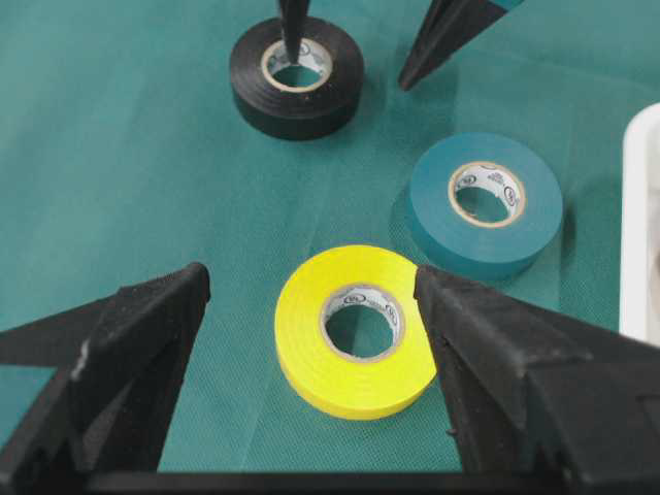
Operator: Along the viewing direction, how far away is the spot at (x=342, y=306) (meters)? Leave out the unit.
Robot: 0.305
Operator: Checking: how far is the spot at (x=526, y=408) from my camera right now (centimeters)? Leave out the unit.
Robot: 9.6
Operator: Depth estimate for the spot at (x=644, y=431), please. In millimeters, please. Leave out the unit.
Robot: 78
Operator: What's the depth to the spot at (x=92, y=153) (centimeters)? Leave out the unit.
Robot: 34.3
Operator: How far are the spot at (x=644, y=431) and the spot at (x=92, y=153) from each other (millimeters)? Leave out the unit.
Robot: 316
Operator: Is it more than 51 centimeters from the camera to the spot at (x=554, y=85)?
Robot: No
